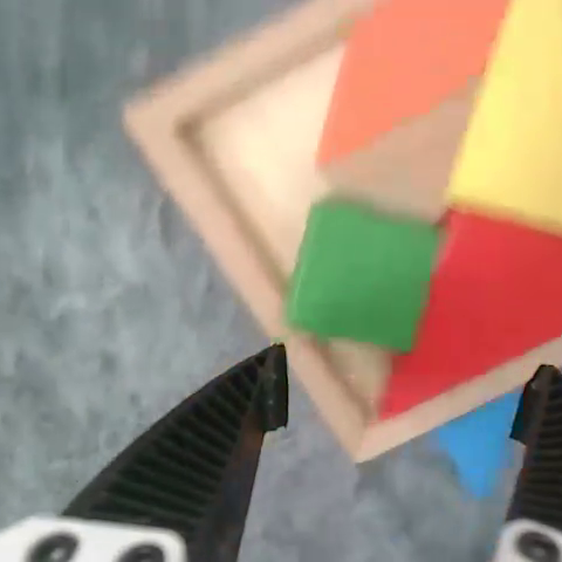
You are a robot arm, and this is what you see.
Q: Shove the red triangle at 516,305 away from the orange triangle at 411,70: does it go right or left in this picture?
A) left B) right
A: B) right
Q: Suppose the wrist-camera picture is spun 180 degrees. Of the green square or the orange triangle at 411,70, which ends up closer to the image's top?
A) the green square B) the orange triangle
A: A) the green square
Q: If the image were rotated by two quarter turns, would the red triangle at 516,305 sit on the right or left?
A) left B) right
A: A) left
